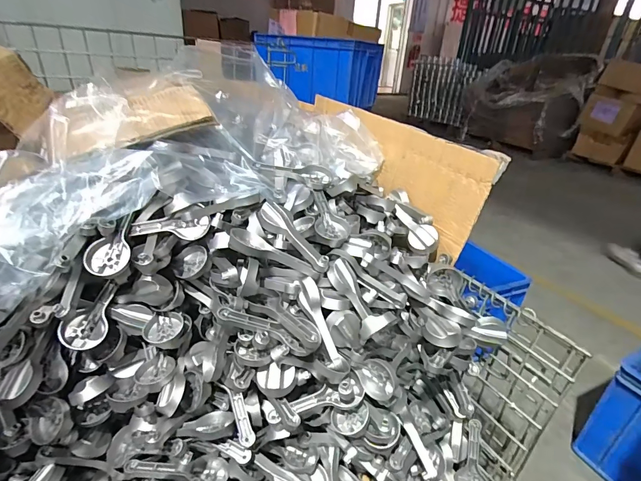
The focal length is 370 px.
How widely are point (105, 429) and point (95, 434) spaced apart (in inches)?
0.54

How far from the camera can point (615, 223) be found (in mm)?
1855

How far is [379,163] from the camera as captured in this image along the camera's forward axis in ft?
2.671

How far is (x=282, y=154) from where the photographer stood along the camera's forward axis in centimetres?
68.6

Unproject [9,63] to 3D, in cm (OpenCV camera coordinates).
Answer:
(-52.4, -29.7, 63.9)

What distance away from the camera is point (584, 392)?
40.71 inches

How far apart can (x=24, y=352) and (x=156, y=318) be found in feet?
0.541

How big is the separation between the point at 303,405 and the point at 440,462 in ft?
1.020

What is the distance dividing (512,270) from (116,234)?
1.020m

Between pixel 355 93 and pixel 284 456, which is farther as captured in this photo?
pixel 355 93

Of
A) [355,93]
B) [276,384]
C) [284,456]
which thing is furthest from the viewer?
[355,93]

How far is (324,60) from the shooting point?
5.423 feet

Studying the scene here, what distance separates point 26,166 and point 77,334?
0.810ft

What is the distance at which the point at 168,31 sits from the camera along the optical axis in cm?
202.0

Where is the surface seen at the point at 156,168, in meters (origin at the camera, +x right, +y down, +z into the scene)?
(-0.230, -0.101, 0.526)

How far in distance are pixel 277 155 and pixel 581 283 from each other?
1.413 meters

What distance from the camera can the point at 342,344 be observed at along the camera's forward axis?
536mm

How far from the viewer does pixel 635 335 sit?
4.109ft

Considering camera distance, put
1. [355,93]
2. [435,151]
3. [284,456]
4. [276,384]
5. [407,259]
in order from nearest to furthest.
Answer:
1. [276,384]
2. [284,456]
3. [407,259]
4. [435,151]
5. [355,93]

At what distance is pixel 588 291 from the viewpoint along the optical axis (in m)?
1.457

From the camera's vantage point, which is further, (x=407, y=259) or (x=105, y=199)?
(x=407, y=259)

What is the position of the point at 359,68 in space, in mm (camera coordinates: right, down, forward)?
(176, -763, 1698)

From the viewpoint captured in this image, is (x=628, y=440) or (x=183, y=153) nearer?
(x=183, y=153)
